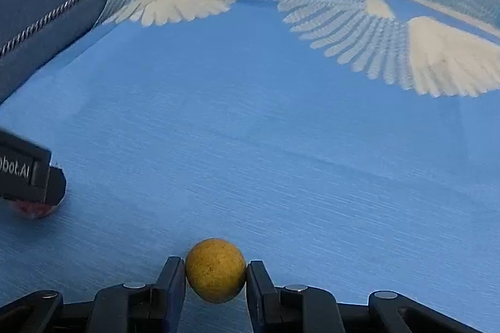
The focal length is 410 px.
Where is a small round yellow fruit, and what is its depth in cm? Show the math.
Position in the image: (216, 269)
Edge pixels: (200, 242), (231, 299)
Apparent size = √((231 - 200)² + (299 - 242)²) = 65 px
True size ≈ 2.3 cm
Distance = focal length · true size / apparent size = 410 · 2.3 / 65 = 14.5 cm
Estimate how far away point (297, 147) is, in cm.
25.8
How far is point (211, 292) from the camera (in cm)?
13.3
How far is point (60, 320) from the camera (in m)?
0.084
